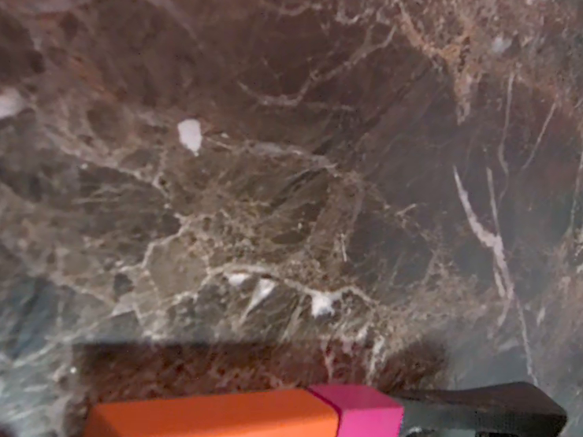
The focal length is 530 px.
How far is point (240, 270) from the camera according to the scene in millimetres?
125

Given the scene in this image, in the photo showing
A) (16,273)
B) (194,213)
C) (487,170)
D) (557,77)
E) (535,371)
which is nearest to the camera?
(16,273)

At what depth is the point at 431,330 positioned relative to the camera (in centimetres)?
18.9

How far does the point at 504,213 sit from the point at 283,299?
0.116m

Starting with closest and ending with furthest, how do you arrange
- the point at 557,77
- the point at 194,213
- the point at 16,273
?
the point at 16,273 → the point at 194,213 → the point at 557,77

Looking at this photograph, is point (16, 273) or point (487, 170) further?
point (487, 170)

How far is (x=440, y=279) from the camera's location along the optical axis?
0.187 m

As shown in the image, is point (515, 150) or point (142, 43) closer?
point (142, 43)

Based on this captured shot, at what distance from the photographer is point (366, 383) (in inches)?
6.61

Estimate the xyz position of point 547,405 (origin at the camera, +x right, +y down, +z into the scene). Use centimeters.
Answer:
(9.2, 6.3, 19.5)

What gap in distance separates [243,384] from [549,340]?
19.6 centimetres

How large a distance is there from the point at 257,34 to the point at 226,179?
0.031 metres

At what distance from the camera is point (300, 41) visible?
0.406 feet

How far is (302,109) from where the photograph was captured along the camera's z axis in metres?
0.129

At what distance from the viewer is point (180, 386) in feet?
0.393

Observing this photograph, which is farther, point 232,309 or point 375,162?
point 375,162

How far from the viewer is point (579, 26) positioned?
0.229 m

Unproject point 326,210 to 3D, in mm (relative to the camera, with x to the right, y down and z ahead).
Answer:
(9, -2, 141)

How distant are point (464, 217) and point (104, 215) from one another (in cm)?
13.3

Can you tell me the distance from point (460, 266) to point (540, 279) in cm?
7.7

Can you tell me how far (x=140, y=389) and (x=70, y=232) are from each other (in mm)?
36

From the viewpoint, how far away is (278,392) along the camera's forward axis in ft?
0.446

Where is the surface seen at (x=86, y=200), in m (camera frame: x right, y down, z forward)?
(-0.038, -0.003, 0.097)
